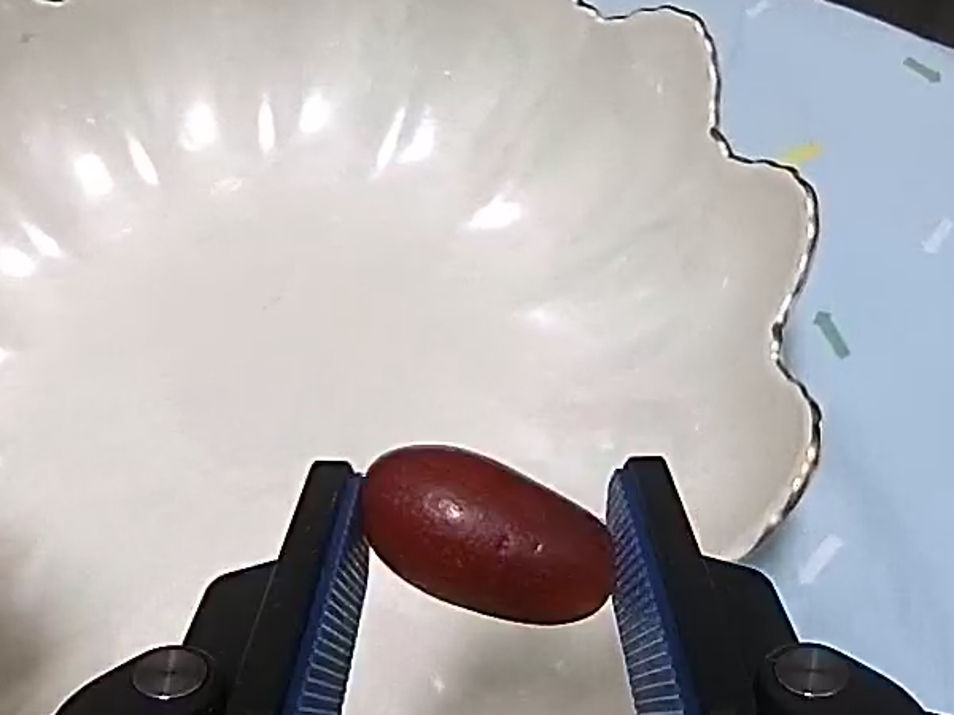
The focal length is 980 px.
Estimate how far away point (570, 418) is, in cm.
25.3
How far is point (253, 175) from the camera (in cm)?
31.0
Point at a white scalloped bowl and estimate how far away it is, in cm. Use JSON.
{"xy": [201, 223], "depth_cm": 30.4}
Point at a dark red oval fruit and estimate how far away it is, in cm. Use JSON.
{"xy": [474, 531], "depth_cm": 11.0}
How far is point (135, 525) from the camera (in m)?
0.242
